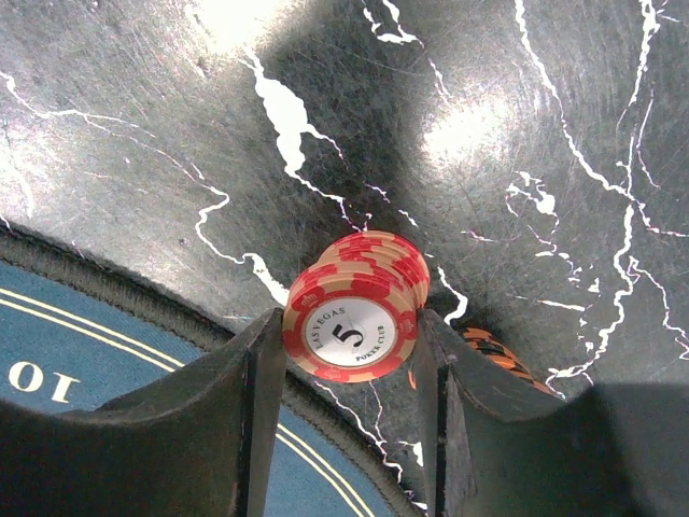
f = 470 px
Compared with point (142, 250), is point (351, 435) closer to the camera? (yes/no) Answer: No.
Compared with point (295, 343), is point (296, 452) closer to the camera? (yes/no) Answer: No.
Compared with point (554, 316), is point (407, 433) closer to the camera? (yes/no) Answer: No.
